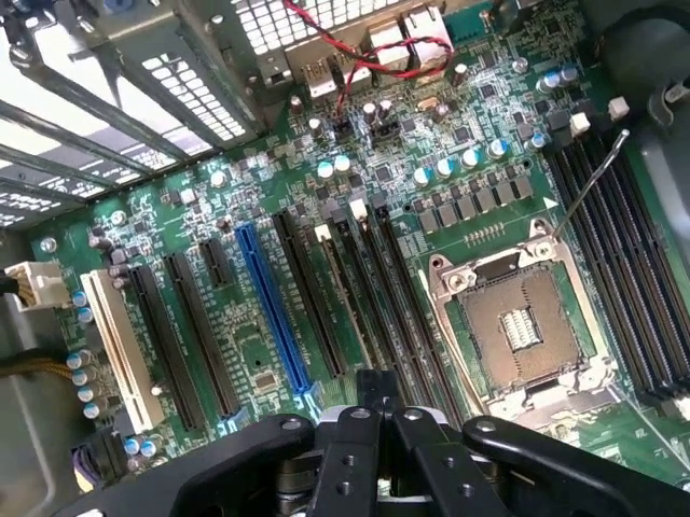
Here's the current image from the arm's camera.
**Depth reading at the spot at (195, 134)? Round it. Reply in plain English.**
The estimated depth of the spot at (195, 134) from the camera is 8 inches.

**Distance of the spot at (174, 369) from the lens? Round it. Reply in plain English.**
The distance from the camera to the spot at (174, 369) comes out to 9 inches.

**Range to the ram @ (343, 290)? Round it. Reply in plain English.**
The estimated depth of the ram @ (343, 290) from the camera is 9 inches.

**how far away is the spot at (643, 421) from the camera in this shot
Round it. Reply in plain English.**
The depth of the spot at (643, 421) is 9 inches.

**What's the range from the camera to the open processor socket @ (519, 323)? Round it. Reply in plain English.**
The z-distance from the camera to the open processor socket @ (519, 323) is 9 inches.

